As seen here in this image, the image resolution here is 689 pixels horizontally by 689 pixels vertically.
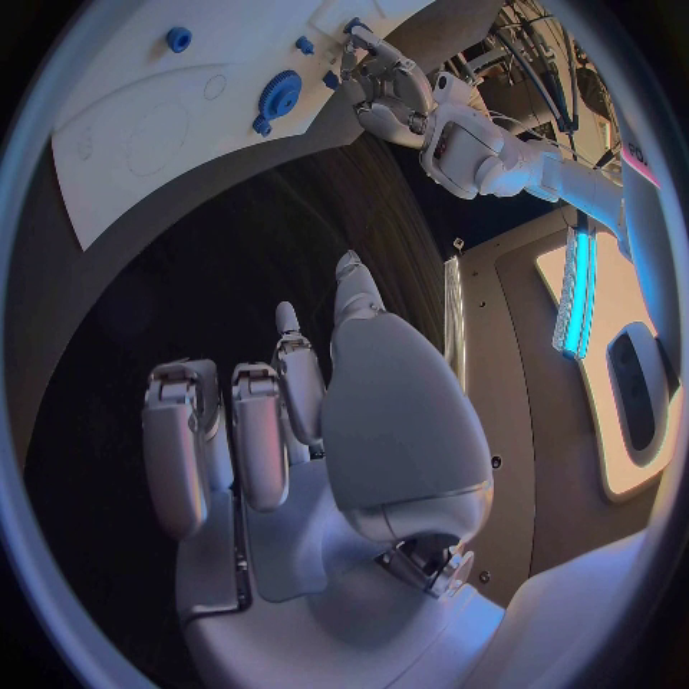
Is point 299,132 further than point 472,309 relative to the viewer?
No

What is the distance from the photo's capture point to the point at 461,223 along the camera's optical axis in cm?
239.1

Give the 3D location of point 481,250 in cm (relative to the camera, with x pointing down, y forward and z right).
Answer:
(-110.5, 227.2, 209.1)

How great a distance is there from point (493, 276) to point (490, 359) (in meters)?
1.03

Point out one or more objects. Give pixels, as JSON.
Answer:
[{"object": "blue gear", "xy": [280, 98]}]

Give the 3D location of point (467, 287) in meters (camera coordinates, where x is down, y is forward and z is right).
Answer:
(-0.585, 2.150, 1.656)

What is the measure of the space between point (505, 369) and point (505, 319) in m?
0.48

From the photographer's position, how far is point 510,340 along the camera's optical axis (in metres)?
1.34

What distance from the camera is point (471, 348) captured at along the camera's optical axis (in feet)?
5.43

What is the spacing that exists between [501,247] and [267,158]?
116.68 inches

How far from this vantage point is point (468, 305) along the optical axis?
1.99m

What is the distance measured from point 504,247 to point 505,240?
15.0cm

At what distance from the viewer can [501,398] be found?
118.7cm

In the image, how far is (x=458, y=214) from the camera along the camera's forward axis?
2.34m

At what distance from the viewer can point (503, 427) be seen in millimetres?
1080

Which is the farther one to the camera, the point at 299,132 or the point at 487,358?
the point at 487,358

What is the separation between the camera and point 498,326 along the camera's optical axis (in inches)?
59.32

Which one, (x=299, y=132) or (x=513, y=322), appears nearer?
(x=299, y=132)
